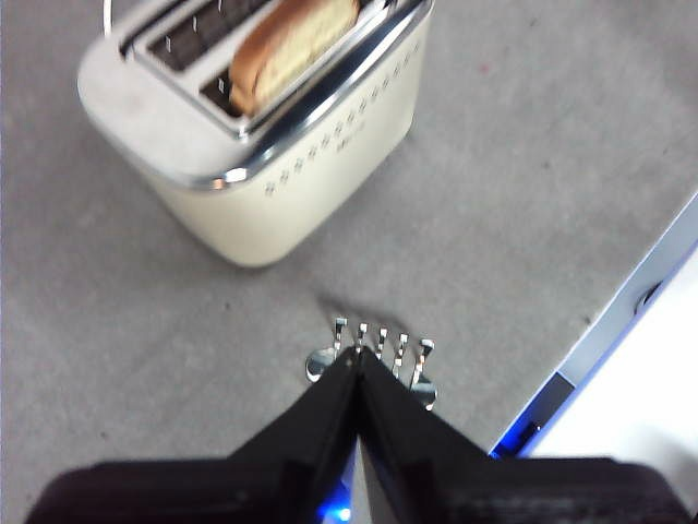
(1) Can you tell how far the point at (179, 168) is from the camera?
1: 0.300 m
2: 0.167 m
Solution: 1: 0.300 m
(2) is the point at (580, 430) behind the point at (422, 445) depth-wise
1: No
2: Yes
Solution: 2: Yes
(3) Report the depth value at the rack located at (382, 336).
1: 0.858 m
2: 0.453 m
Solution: 2: 0.453 m
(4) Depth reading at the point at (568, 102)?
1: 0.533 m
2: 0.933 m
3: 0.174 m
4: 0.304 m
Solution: 1: 0.533 m
